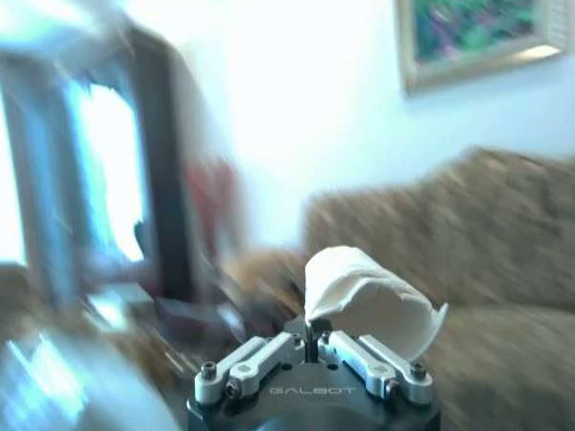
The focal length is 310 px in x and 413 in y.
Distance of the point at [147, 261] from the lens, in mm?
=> About 2367 mm.
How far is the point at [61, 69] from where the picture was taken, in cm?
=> About 263.3 cm.
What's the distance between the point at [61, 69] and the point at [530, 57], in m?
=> About 3.365 m.
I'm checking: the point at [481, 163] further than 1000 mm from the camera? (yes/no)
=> Yes.
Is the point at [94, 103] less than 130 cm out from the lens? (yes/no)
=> No.
